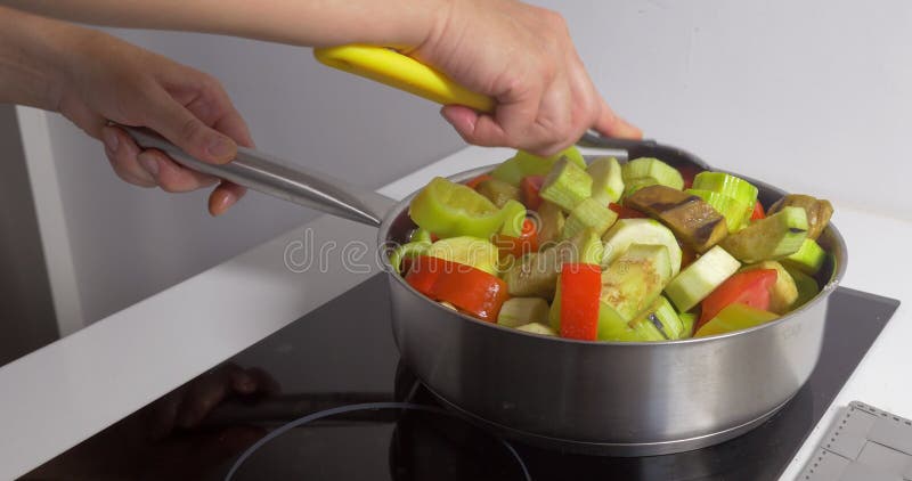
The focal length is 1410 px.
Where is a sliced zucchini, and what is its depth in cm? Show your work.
Location: (768, 236)
Endpoints: (729, 252), (806, 222)
Apparent size = √((806 − 729)² + (252 − 222)²) = 83 px
Actual size ≈ 5.1 cm
Depth = focal length × actual size ÷ apparent size = 1410 × 5.1 ÷ 83 = 86.6 cm
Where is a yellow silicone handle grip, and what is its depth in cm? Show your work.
Location: (402, 74)
Endpoints: (314, 49), (494, 106)
Apparent size = √((494 − 314)² + (106 − 49)²) = 189 px
Actual size ≈ 11.0 cm
Depth = focal length × actual size ÷ apparent size = 1410 × 11.0 ÷ 189 = 82.1 cm
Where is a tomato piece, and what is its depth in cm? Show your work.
Location: (458, 286)
Endpoints: (410, 268), (503, 303)
Apparent size = √((503 − 410)² + (303 − 268)²) = 99 px
Actual size ≈ 5.9 cm
Depth = focal length × actual size ÷ apparent size = 1410 × 5.9 ÷ 99 = 84.0 cm
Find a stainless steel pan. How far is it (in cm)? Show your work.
Location: (564, 367)
Endpoints: (125, 128), (775, 407)
Apparent size = √((775 − 125)² + (407 − 128)²) = 707 px
Actual size ≈ 40.4 cm
Depth = focal length × actual size ÷ apparent size = 1410 × 40.4 ÷ 707 = 80.6 cm
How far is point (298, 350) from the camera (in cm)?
94.9
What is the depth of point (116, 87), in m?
0.99
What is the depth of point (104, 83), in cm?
99.4
